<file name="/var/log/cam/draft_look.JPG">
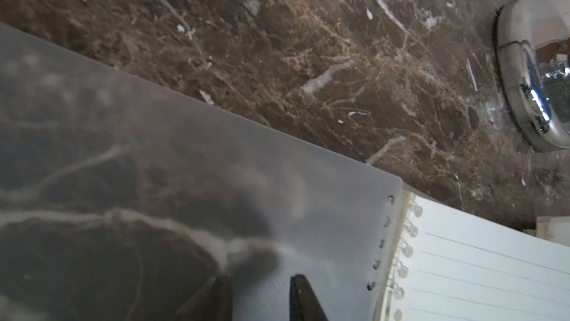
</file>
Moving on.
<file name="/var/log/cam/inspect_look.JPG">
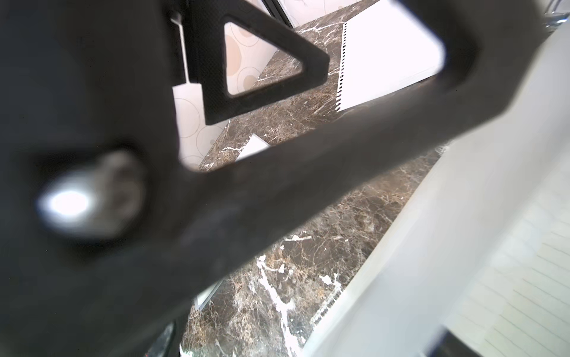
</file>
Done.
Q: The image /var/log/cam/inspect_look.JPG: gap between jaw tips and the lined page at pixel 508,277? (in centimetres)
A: About 15.9 cm
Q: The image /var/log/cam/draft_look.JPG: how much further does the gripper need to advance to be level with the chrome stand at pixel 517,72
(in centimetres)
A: About 16.4 cm
